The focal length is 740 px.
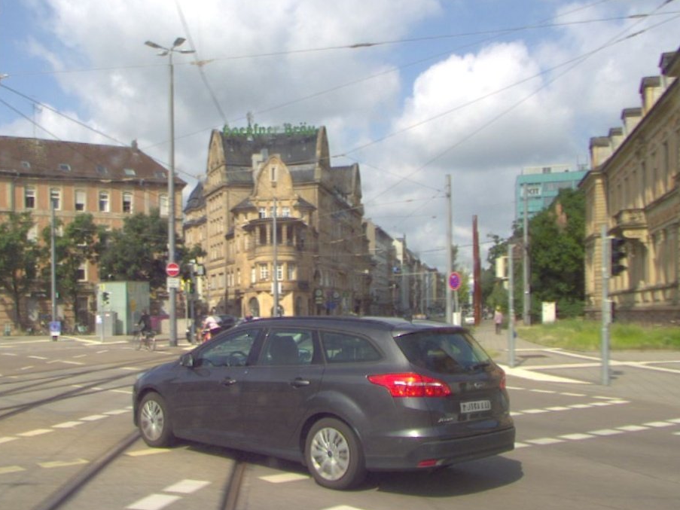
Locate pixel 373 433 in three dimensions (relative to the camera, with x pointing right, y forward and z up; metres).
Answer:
(0.26, 6.05, -1.40)

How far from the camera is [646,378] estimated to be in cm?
1822

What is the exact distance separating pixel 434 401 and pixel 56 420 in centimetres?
609

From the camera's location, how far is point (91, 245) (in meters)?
71.8

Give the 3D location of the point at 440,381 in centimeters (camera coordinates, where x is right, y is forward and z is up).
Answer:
(81, 634, -102)

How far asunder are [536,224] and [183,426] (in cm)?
6819

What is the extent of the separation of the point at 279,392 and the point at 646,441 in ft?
18.0

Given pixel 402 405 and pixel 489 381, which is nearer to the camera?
pixel 402 405

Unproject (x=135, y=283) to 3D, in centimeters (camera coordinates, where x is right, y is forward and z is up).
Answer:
(-1659, 5838, -214)

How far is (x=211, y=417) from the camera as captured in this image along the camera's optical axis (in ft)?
23.7

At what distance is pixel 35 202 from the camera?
7201 centimetres

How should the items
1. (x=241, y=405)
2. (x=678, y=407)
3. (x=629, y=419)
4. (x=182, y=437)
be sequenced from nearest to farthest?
(x=241, y=405), (x=182, y=437), (x=629, y=419), (x=678, y=407)

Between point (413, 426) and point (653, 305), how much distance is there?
3682 centimetres

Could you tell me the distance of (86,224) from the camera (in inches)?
2609

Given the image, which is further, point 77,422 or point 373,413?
point 77,422

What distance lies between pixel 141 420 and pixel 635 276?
4164 centimetres

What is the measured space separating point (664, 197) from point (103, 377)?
97.3ft

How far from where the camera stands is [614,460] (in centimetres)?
843

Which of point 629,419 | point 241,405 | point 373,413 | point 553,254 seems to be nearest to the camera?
point 373,413

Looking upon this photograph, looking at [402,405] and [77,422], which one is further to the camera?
[77,422]

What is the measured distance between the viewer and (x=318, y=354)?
298 inches

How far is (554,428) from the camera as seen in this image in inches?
426

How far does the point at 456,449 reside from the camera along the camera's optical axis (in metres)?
6.27
